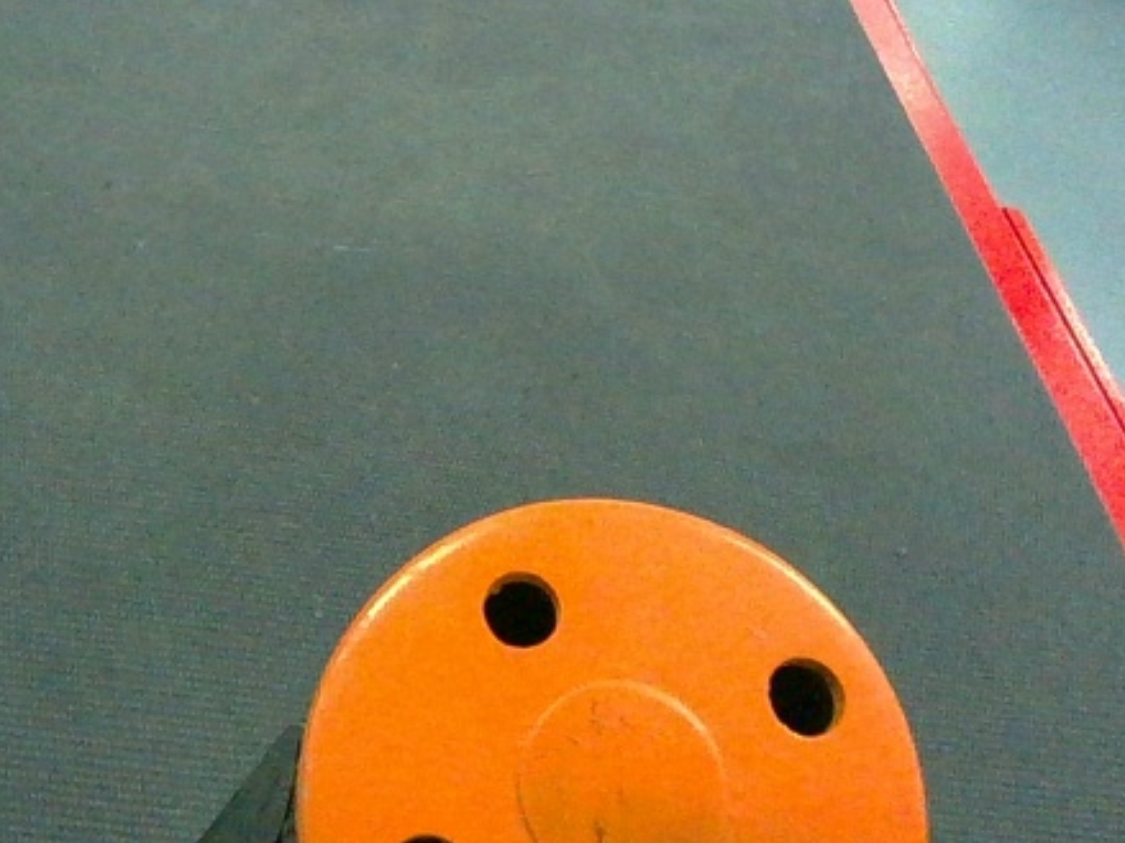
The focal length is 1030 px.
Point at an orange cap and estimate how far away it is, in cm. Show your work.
Position in the image: (616, 782)
Edge pixels: (298, 787), (921, 787)
Size in the image = 921 − 298 = 623 px
Physical size ≈ 4.5 cm
Distance from the camera = focal length × physical size / size in the image = 1030 × 4.5 / 623 = 7.4 cm
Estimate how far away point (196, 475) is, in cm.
28.9
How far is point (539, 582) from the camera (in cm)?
7.7
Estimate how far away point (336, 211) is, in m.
0.39
